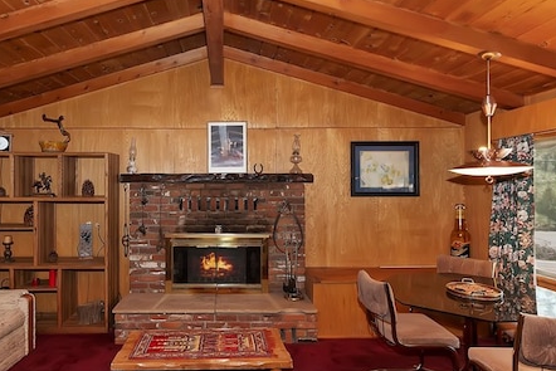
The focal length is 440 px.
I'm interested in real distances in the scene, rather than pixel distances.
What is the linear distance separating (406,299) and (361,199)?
2.26m

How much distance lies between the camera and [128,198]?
485 centimetres

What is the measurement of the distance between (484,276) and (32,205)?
4.58 m

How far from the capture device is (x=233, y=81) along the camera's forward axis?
504 cm

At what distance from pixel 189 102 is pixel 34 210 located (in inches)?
79.9

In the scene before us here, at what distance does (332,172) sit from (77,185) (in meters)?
2.91

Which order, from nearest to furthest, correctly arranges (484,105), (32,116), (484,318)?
(484,318) → (484,105) → (32,116)

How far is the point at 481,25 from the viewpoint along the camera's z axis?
3.02 metres

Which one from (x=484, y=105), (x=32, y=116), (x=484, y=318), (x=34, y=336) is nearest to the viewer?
(x=484, y=318)

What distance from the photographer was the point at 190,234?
470 centimetres

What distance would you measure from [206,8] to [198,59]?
1.84 meters

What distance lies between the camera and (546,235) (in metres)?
4.30

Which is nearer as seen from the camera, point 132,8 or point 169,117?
point 132,8

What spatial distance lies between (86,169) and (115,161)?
0.37 meters

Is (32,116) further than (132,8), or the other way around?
(32,116)

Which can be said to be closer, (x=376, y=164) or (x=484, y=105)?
(x=484, y=105)

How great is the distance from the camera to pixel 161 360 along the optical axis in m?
2.82

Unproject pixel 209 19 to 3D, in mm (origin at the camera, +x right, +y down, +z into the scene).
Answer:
(-528, -1268, 3334)

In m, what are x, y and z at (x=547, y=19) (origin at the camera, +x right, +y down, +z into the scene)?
(1.58, -0.98, 2.80)

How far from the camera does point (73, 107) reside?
4830 mm

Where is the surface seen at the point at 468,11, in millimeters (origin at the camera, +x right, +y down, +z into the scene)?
(1166, -1076, 2881)

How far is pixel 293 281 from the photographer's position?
4.85m

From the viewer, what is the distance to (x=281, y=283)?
16.2 ft
